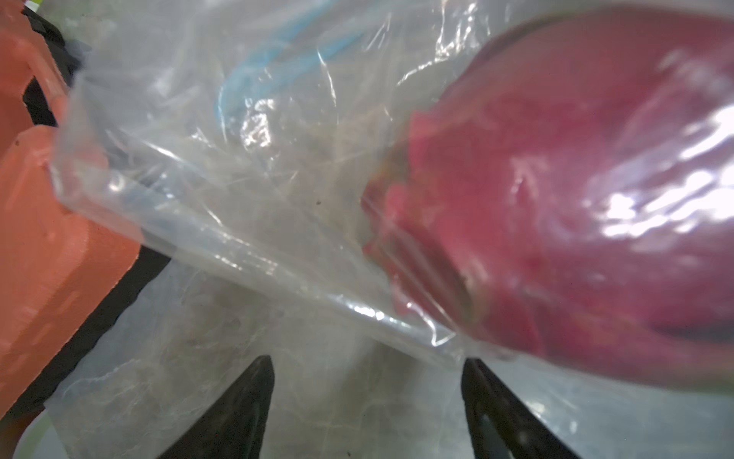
Compared with the jaws, is the orange case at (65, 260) on the left or the right? Answer: left
